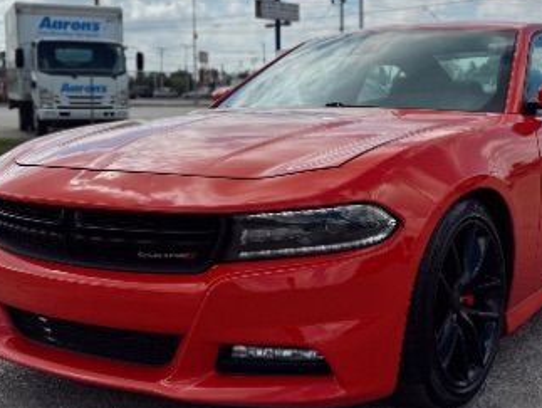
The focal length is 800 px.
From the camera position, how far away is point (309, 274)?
2.19m

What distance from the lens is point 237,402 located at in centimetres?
222

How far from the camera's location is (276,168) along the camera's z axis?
93.2 inches

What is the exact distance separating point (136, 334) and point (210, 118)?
1.25 metres

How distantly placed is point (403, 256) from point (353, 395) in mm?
423

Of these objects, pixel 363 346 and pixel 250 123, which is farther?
pixel 250 123

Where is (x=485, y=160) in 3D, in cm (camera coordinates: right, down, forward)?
(74, -15, 272)

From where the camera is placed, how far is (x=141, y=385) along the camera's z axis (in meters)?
2.31

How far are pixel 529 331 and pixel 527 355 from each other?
33cm

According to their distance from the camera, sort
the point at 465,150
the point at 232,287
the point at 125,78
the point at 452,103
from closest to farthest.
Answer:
the point at 232,287 < the point at 465,150 < the point at 452,103 < the point at 125,78

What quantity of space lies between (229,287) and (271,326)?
0.16 metres

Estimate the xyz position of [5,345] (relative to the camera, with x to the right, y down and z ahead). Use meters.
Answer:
(-0.86, 0.46, 2.67)

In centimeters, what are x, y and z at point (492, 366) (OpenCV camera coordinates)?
(85, 63, 304)

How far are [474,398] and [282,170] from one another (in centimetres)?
111

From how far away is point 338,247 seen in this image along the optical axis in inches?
87.8

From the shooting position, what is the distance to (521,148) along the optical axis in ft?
9.78

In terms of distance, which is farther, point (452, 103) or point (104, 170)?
point (452, 103)

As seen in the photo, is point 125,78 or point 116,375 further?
point 125,78

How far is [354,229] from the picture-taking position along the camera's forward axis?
225 centimetres

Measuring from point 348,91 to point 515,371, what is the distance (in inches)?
56.0

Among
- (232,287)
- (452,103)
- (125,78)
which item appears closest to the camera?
(232,287)

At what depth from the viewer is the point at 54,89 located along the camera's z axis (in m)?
18.4

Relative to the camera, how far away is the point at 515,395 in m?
2.82
